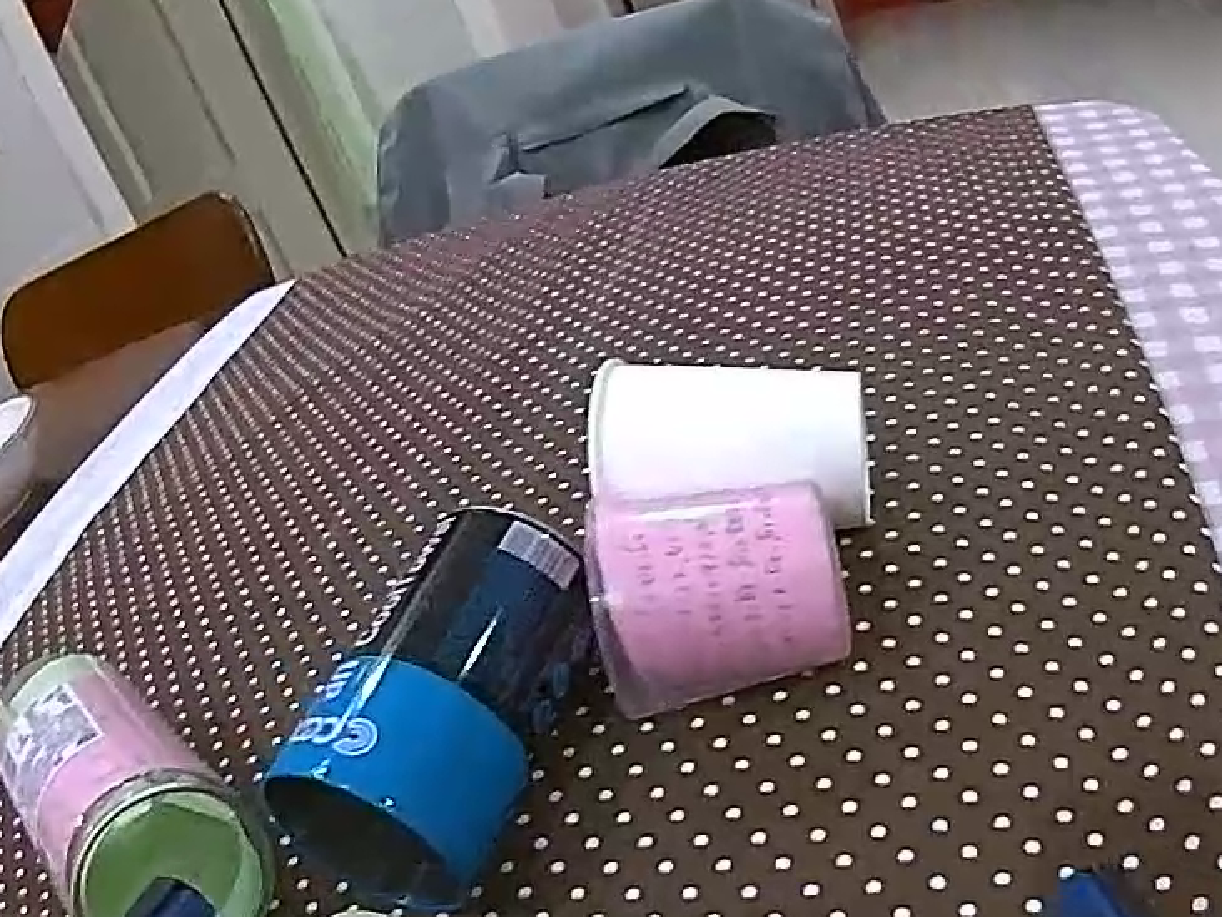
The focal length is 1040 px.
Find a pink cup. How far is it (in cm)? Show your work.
Location: (717, 595)
Edge pixels: (594, 612), (839, 568)
Apparent span = sqrt((839 - 594)^2 + (612 - 568)^2) = 249 px
Physical span: about 6.7 cm
Depth = focal length * physical span / apparent span = 1040 * 6.7 / 249 = 28.0 cm
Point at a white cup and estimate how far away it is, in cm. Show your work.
Location: (671, 430)
Edge pixels: (588, 437), (866, 452)
Apparent span = sqrt((866 - 588)^2 + (452 - 437)^2) = 278 px
Physical span: about 8.7 cm
Depth = focal length * physical span / apparent span = 1040 * 8.7 / 278 = 32.5 cm
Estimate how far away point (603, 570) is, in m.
0.28
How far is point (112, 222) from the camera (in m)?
1.48
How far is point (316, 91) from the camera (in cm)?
212.4
